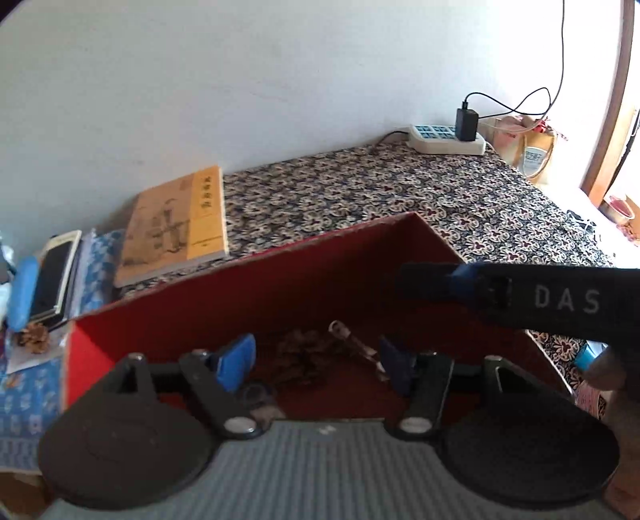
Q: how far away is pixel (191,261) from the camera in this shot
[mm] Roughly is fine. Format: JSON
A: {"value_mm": 358}
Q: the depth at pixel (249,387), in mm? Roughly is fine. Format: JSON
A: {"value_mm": 241}
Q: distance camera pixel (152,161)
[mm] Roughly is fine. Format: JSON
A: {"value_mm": 459}
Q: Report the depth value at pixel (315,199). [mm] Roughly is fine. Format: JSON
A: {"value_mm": 454}
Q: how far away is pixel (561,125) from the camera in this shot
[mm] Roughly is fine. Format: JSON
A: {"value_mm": 724}
